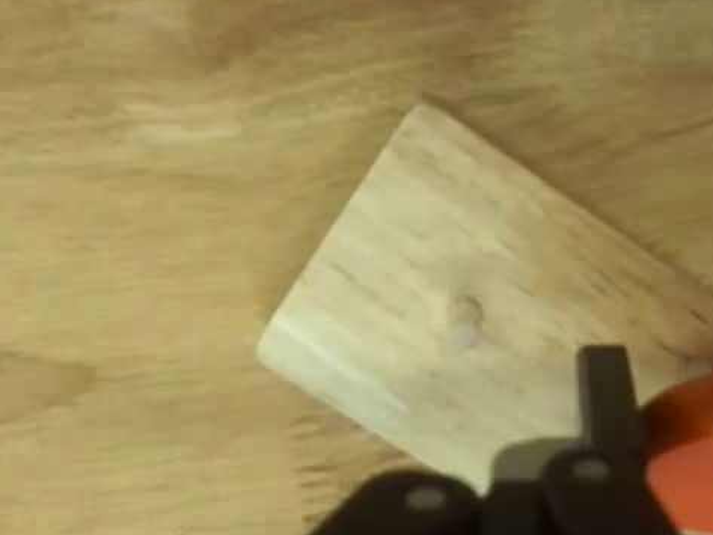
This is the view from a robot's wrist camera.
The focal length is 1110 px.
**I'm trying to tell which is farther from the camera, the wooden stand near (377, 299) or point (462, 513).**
wooden stand near (377, 299)

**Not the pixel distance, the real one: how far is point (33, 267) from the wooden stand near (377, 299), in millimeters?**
61

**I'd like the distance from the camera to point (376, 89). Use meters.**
0.20

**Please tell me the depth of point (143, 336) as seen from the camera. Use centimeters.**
21

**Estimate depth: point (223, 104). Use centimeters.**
20

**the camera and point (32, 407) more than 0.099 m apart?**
yes

